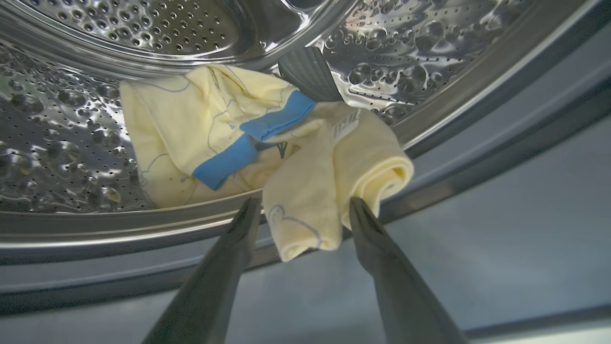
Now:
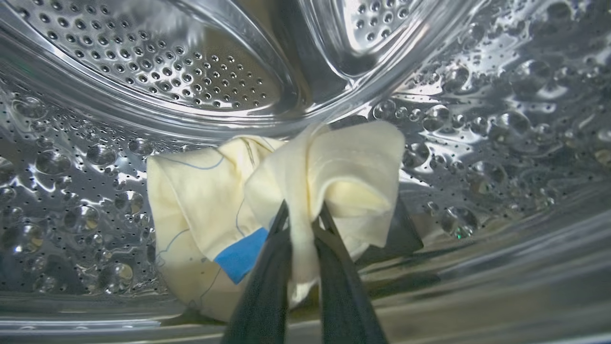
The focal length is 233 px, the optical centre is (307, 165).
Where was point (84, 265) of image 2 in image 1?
[73, 189]
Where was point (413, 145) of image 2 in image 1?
[359, 65]
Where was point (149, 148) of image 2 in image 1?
[117, 93]
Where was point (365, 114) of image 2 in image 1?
[319, 46]
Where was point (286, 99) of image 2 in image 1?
[244, 37]
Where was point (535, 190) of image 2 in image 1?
[445, 79]
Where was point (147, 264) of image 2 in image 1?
[132, 187]
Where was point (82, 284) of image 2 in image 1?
[73, 203]
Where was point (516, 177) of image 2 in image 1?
[433, 74]
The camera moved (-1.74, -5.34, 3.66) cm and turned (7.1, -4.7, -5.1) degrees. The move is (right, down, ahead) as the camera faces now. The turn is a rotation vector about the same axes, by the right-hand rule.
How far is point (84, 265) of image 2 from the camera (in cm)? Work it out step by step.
Match in image 1: (73, 189)
Lens distortion: too large to triangulate
Depth ≈ 18.2 cm
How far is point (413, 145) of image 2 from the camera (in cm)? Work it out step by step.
Match in image 1: (359, 65)
Lens distortion: small
Without the rotation = (359, 65) rotated by (-7.1, 4.7, 5.1) degrees = (384, 101)
Disparity in y = 101 - 145 = -44 px
Pixels from centre = 101 - 165 = -64 px
Depth = (focal length · move down - pixels from centre · move ahead) / disparity = (233 · (-5.34) - (-64) · 3.66) / (-44) = (-1244.22 - (-234.24)) / (-44) = -1009.98 / (-44) = 23.0 cm
